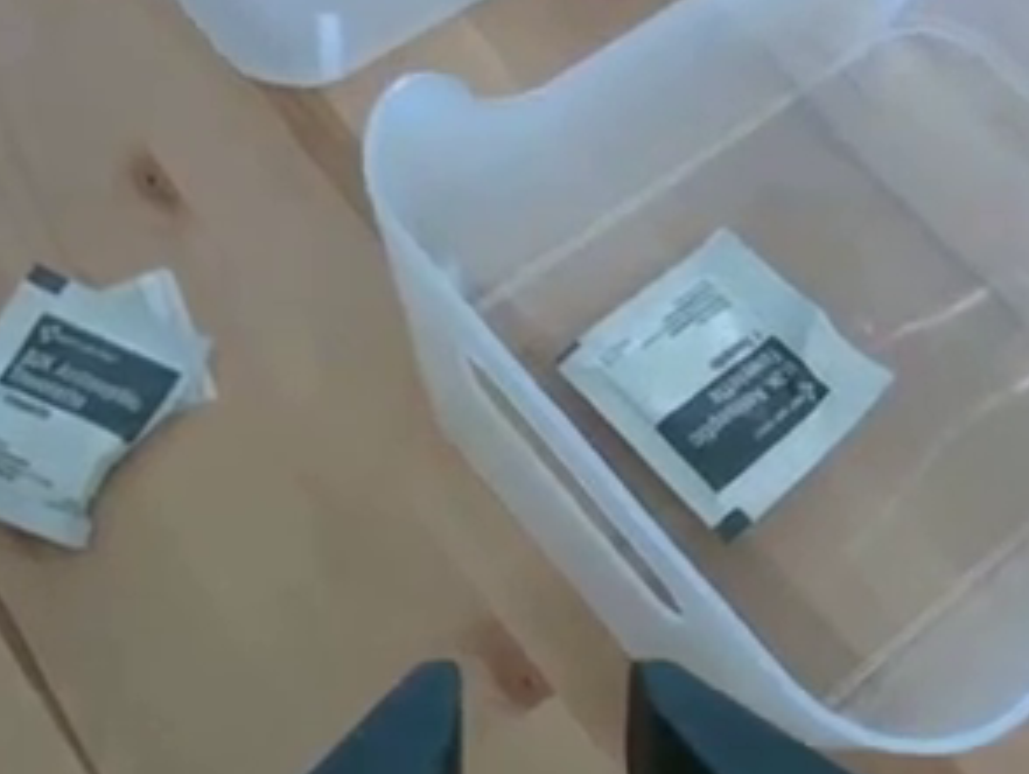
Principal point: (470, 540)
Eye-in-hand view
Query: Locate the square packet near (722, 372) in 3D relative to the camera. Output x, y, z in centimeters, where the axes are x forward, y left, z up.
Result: (25.5, -5.8, 3.5)
